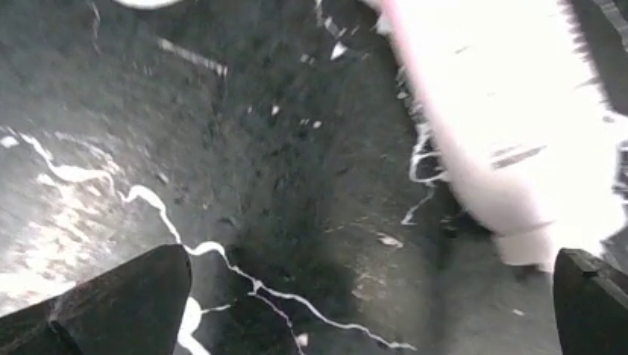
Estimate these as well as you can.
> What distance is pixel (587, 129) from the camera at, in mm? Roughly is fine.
151 mm, roughly.
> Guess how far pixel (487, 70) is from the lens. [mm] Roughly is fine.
I'd say 151 mm.
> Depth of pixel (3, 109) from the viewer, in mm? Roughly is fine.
Around 187 mm.
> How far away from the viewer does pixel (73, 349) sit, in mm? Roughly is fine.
102 mm.
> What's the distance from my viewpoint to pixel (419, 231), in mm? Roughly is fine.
I'd estimate 189 mm.
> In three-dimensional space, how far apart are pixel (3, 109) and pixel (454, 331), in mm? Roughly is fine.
Estimated: 138 mm.
